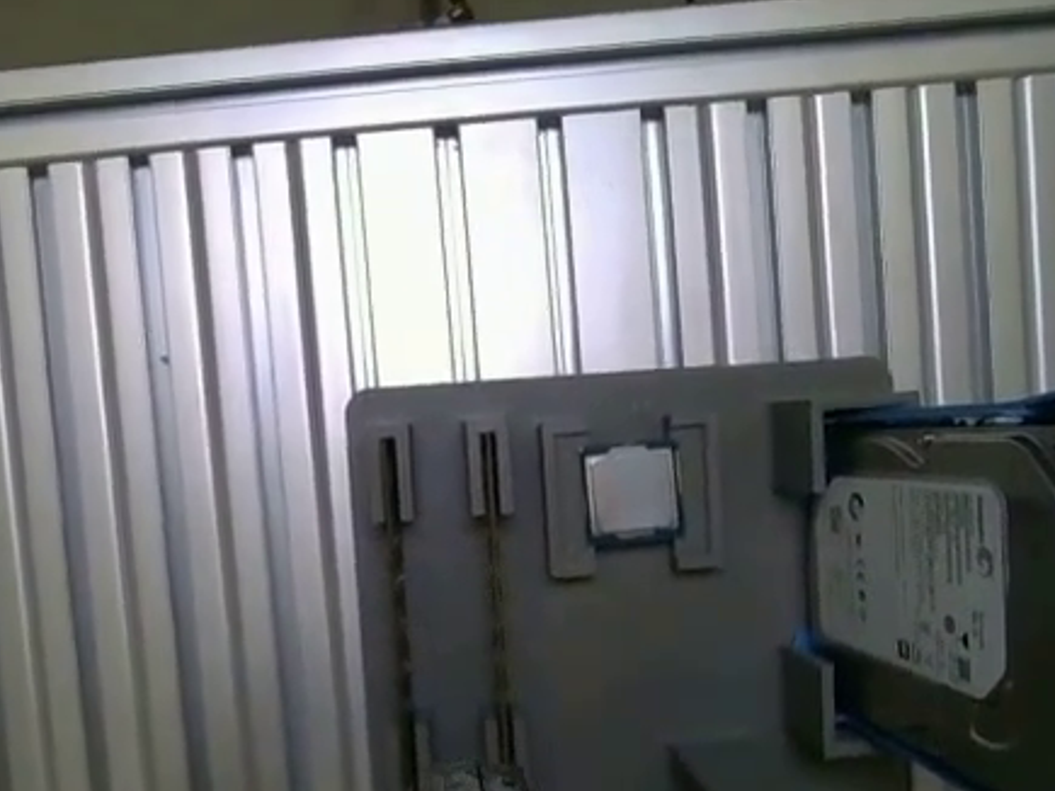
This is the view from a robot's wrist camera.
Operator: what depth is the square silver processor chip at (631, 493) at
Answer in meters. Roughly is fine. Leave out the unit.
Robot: 0.35
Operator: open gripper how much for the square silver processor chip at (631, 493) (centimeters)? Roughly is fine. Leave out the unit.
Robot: 3
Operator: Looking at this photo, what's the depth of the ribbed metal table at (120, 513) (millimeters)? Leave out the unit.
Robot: 373
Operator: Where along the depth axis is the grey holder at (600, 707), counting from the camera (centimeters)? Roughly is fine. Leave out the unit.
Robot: 37
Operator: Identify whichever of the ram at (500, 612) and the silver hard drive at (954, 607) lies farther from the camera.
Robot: ram
